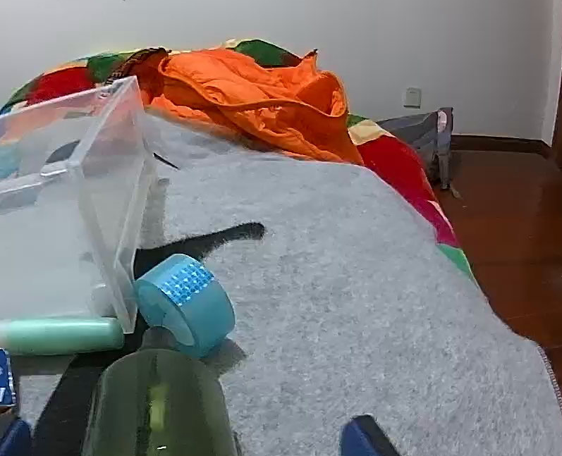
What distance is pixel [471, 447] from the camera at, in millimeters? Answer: 123 mm
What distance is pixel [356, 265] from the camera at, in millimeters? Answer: 204 mm
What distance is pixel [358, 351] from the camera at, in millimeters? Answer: 160 mm
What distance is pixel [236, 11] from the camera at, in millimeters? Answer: 1614 mm
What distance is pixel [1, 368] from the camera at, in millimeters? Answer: 136 mm
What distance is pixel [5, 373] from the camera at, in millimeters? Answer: 136 mm
